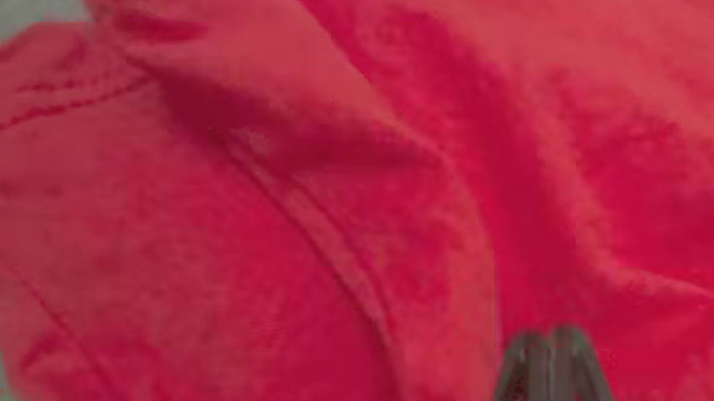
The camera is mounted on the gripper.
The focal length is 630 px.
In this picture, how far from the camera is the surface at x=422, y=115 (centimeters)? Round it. Roughly 11 cm
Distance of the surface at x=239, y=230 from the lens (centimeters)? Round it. Roughly 11 cm
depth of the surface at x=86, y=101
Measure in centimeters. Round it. Roughly 13 cm
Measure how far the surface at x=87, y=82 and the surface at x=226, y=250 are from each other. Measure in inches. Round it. Roughly 2 in
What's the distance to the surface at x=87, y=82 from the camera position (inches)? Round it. Roughly 5 in
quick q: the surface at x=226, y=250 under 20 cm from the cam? Yes
